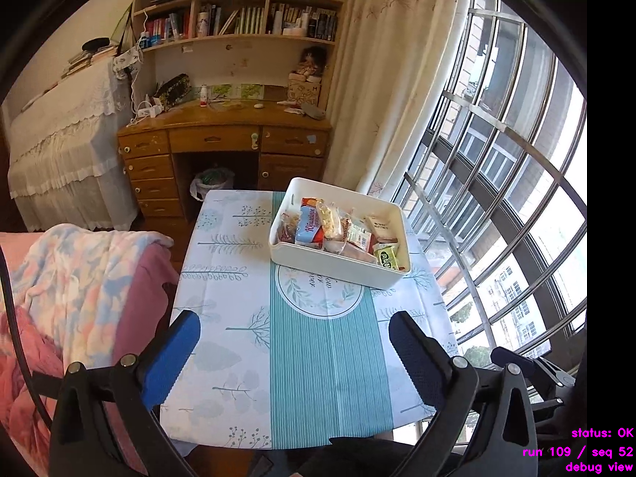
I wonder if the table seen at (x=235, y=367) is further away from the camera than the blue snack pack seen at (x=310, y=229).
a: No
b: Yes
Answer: a
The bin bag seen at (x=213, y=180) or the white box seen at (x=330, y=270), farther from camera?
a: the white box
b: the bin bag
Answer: b
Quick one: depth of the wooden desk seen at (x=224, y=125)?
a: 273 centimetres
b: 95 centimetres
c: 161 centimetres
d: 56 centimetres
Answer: b
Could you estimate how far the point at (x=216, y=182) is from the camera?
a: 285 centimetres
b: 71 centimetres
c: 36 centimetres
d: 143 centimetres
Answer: d
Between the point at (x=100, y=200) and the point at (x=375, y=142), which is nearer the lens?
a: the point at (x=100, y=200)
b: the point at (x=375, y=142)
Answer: b
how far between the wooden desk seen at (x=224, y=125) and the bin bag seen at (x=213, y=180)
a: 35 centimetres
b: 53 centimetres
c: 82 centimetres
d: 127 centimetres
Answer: b
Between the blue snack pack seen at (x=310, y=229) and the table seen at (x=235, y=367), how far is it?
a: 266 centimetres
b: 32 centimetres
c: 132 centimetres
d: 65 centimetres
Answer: b
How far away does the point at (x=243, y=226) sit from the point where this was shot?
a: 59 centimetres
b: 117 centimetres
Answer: a
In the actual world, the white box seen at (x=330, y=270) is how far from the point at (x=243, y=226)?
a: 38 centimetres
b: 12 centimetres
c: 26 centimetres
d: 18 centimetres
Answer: c
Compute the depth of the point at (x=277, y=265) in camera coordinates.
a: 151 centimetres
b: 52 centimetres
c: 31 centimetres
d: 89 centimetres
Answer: b
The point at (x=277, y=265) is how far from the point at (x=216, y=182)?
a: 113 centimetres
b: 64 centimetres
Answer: a
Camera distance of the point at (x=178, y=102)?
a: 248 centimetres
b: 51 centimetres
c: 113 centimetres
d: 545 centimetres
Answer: c
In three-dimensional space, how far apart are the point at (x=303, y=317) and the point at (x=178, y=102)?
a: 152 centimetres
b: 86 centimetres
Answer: a
